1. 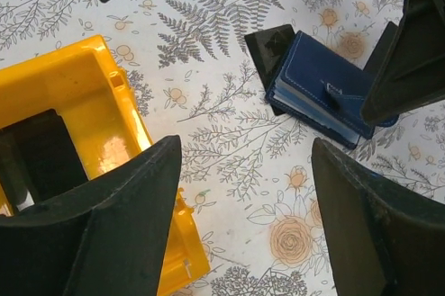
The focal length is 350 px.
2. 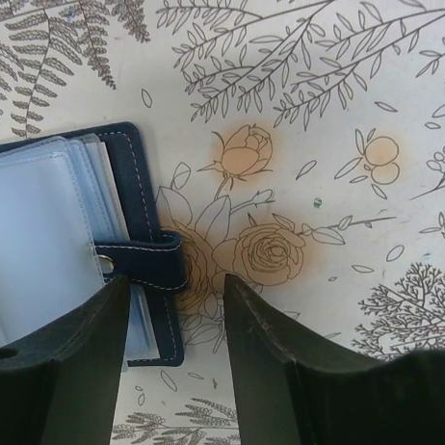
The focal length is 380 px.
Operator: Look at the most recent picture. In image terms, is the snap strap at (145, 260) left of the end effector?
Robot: yes
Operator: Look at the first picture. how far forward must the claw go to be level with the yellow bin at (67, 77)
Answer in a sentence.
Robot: Along the tool axis, the yellow bin at (67, 77) sits beyond the tool tip by 9 centimeters.
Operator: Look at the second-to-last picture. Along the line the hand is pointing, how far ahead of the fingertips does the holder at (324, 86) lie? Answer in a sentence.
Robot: The approach-axis offset between the TCP and the holder at (324, 86) is 13 centimeters.
